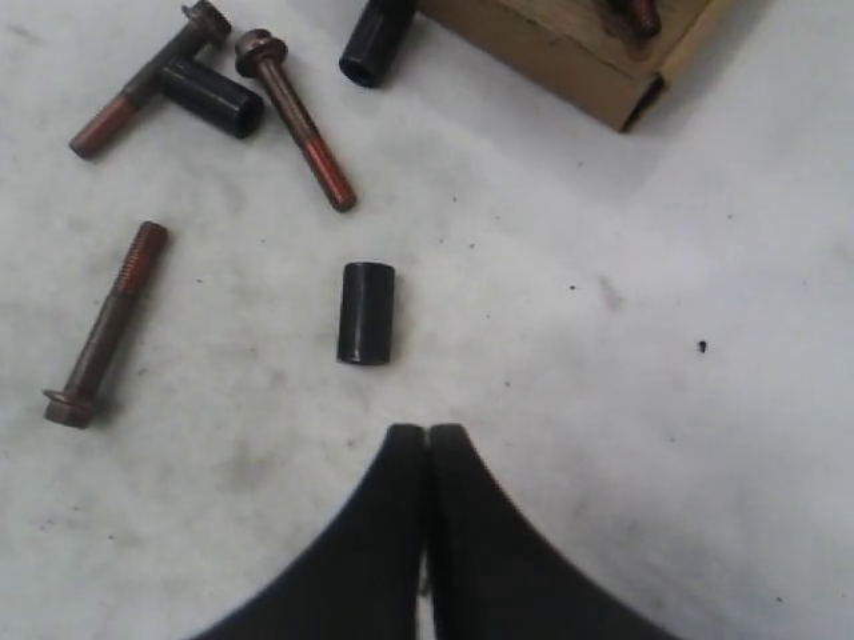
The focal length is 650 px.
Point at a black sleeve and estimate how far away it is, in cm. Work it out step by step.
Position in the image: (363, 311)
Endpoints: (363, 365), (371, 263)
Apparent span = √((371 - 363)² + (365 - 263)²) = 102 px
Real span ≈ 3.2 cm
Depth = focal length · real span / apparent span = 650 · 3.2 / 102 = 20.4 cm
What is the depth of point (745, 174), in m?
0.222
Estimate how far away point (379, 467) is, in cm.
9.7
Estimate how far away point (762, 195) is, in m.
0.221
